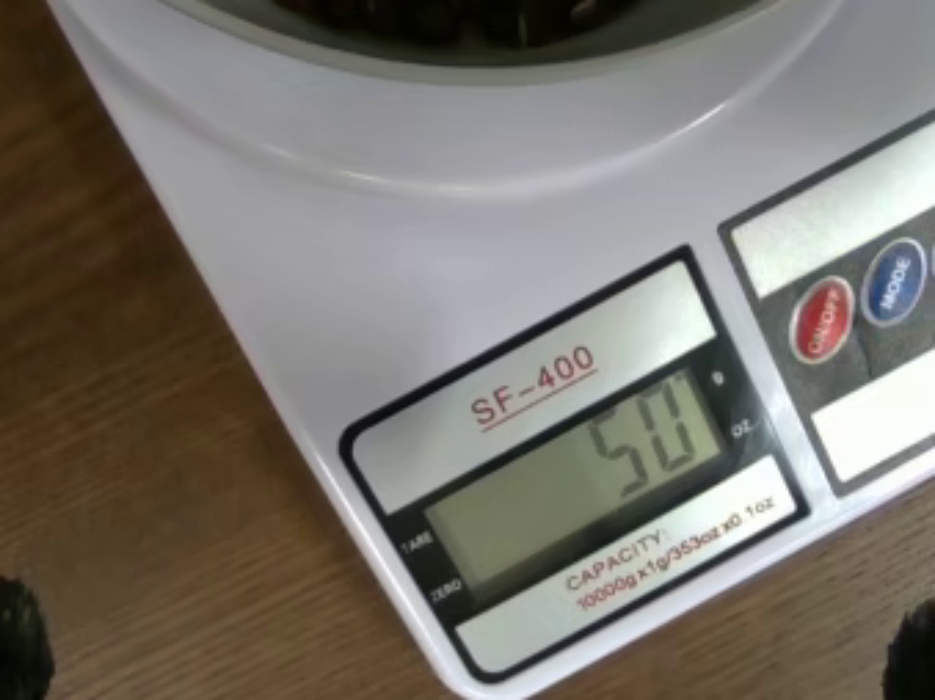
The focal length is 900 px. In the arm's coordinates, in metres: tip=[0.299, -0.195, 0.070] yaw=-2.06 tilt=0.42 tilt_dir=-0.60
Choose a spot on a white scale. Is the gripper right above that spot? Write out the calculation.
White scale: pixel (652, 301)
Going straight down, the gripper lands at: (463, 512)
Offset right in the picture ≈ 0.032 m
Offset up in the picture ≈ 0.036 m
Picture right, in the arm's axes = (cos(yaw), sin(yaw)) = (cos(-2.06), sin(-2.06)) = (-0.470, -0.883)
Picture up, in the arm's axes = (-sin(yaw), cos(yaw)) = (0.883, -0.470)
Move = offset right · picture right + offset up · picture up = 0.032 · (-0.470, -0.883) + 0.036 · (0.883, -0.470) = (0.017, -0.045) m
Target = tip + move = (0.299, -0.195) + (0.017, -0.045) = (0.316, -0.240) m
Length of the move = √(0.017² + (-0.045)²) = 0.048 m
Lined up (within 0.02 m)? 0.048 ≥ 0.02, so no
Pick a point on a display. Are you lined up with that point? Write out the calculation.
Display: pixel (621, 456)
Going straight down, the gripper lands at: (463, 512)
Offset right in the picture ≈ 0.028 m
Offset up in the picture ≈ 0.009 m
Picture right, in the arm's axes = (cos(yaw), sin(yaw)) = (cos(-2.06), sin(-2.06)) = (-0.470, -0.883)
Picture up, in the arm's axes = (-sin(yaw), cos(yaw)) = (0.883, -0.470)
Move = offset right · picture right + offset up · picture up = 0.028 · (-0.470, -0.883) + 0.009 · (0.883, -0.470) = (-0.005, -0.029) m
Target = tip + move = (0.299, -0.195) + (-0.005, -0.029) = (0.294, -0.224) m
Length of the move = √((-0.005)² + (-0.029)²) = 0.029 m
Lined up (within 0.02 m)? 0.029 ≥ 0.02, so no
